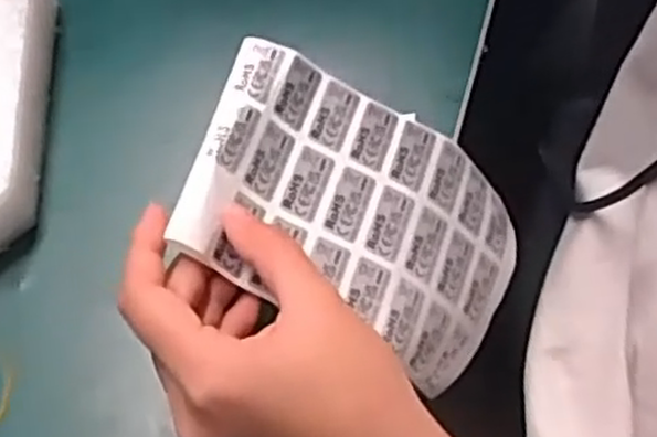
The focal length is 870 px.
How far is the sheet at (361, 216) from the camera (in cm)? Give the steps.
Edge pixels: (203, 141), (505, 294)
Physical size ~ 14.1 cm
Size in the image = sqrt((505 - 203)**2 + (294 - 141)**2) = 339 px
Depth = focal length * physical size / size in the image = 870 * 14.1 / 339 = 36.2 cm
